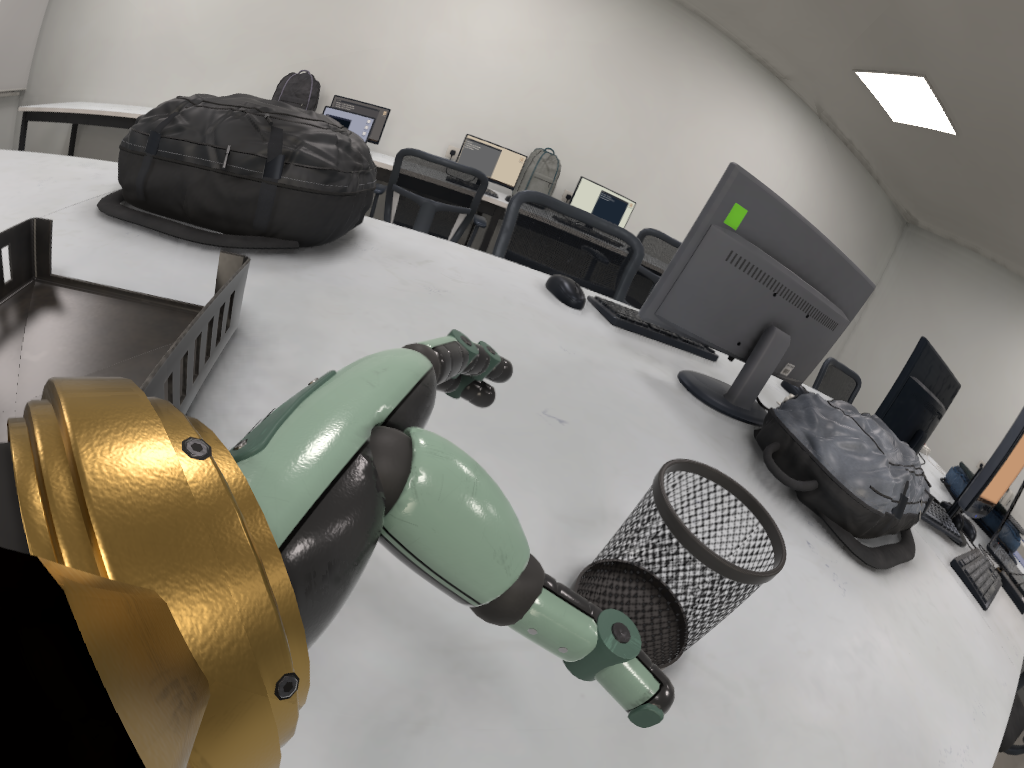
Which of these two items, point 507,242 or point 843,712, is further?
point 507,242

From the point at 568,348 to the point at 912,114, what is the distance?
3.299 meters

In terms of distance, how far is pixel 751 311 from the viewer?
1.979ft

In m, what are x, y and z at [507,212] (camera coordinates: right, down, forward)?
(-0.012, -0.476, 1.157)

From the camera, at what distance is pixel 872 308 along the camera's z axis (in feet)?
12.571

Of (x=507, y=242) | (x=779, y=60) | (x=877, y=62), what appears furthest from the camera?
(x=779, y=60)

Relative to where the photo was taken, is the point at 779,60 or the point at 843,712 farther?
the point at 779,60

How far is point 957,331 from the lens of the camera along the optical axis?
2760 millimetres

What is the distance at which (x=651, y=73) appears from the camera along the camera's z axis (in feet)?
8.136

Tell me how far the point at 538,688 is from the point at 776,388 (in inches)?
42.54

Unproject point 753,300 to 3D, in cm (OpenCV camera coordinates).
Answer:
(36.7, -12.7, 59.1)

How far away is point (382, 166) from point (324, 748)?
92.07 inches

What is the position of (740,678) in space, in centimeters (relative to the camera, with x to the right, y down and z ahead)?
(14.8, 19.1, 21.3)

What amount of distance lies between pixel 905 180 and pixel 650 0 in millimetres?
2815

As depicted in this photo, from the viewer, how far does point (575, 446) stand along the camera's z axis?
38.7 cm

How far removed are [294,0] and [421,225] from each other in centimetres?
203.3

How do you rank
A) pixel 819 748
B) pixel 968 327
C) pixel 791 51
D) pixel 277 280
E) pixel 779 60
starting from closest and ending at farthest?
pixel 819 748 < pixel 277 280 < pixel 791 51 < pixel 779 60 < pixel 968 327

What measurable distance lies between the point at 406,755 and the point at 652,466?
0.340 m

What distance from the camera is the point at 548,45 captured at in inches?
90.92

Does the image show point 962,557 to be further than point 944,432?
No

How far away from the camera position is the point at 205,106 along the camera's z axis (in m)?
0.414

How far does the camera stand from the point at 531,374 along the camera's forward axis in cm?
48.0

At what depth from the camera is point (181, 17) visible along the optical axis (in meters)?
1.636
